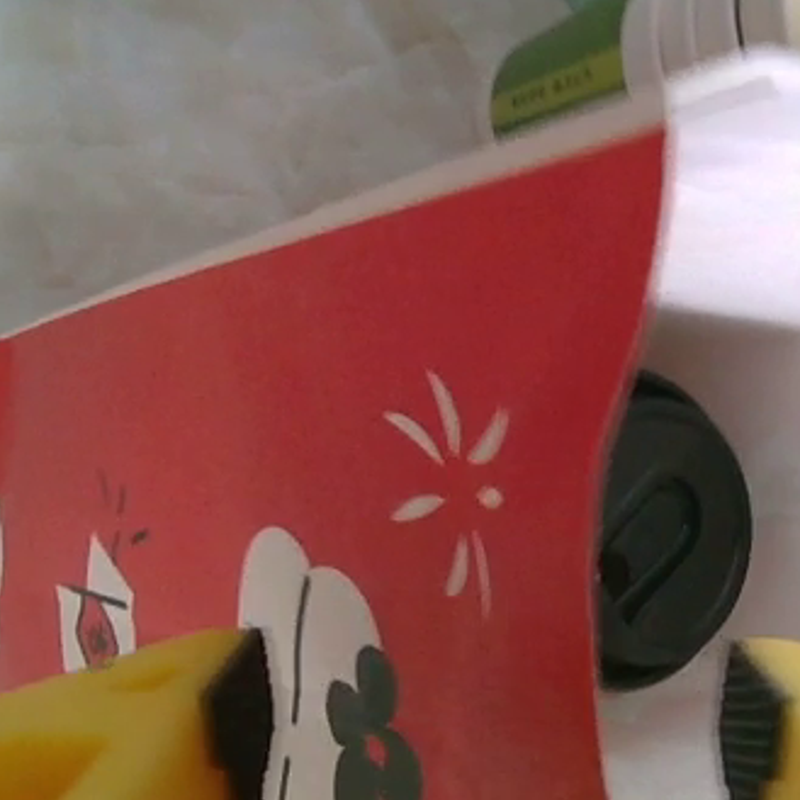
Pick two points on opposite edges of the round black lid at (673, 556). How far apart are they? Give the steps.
Physical size ≈ 7.9 cm
Edge pixels: (664, 678), (687, 395)
Size in the image = sqrt((687 - 664)^2 + (678 - 395)^2) = 284 px
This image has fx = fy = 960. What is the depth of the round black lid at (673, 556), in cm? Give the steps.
Depth = focal length * physical size / size in the image = 960 * 7.9 / 284 = 26.7 cm
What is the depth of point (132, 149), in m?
0.301
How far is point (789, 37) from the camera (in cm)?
24.9
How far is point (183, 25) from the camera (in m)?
0.311
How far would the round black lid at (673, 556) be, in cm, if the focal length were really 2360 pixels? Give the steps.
Depth = focal length * physical size / size in the image = 2360 * 7.9 / 284 = 65.6 cm
